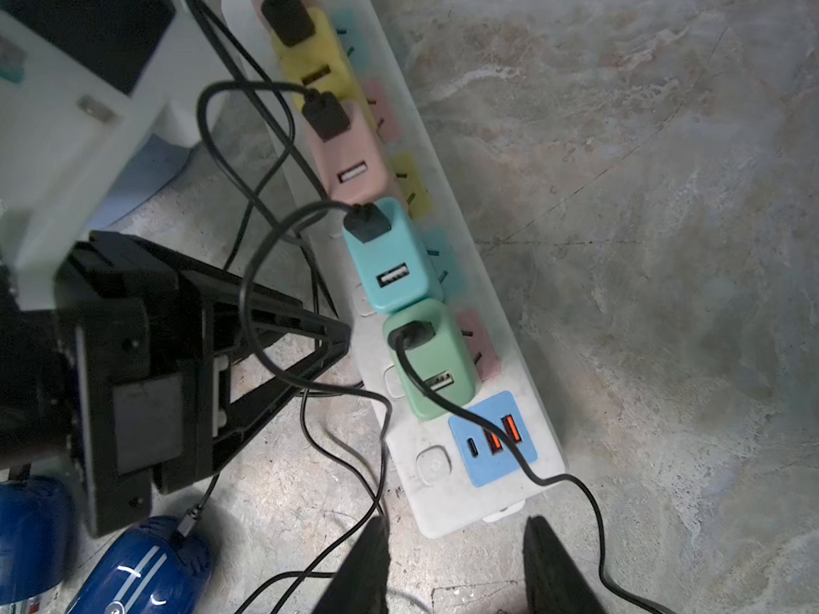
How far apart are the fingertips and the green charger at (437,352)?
61 mm away.
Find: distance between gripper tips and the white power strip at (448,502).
88 mm.
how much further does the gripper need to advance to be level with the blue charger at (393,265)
76 mm forward.
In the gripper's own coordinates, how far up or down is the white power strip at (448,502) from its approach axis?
It's 62 mm down.
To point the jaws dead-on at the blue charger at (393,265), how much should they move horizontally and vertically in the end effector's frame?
Go 22 mm left and 44 mm up.
